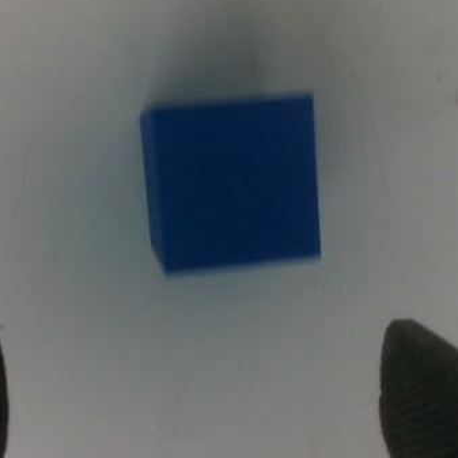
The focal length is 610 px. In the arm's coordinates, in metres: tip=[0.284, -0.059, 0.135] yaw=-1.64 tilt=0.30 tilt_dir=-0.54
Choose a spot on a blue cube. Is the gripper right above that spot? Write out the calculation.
Blue cube: pixel (234, 182)
Where the gripper would land: (144, 254)
Gap right in the picture ≈ 0.024 m
Gap up in the picture ≈ 0.030 m
Picture right, in the arm's axes = (cos(yaw), sin(yaw)) = (cos(-1.64), sin(-1.64)) = (-0.069, -0.998)
Picture up, in the arm's axes = (-sin(yaw), cos(yaw)) = (0.998, -0.069)
Move = gap right × picture right + gap up × picture up = 0.024 × (-0.069, -0.998) + 0.030 × (0.998, -0.069) = (0.028, -0.026) m
New position = tip + move = (0.284, -0.059) + (0.028, -0.026) = (0.312, -0.085) m
Length of the move = √(0.028² + (-0.026)²) = 0.038 m
Lined up (within 0.02 m)? 0.038 ≥ 0.02, so no
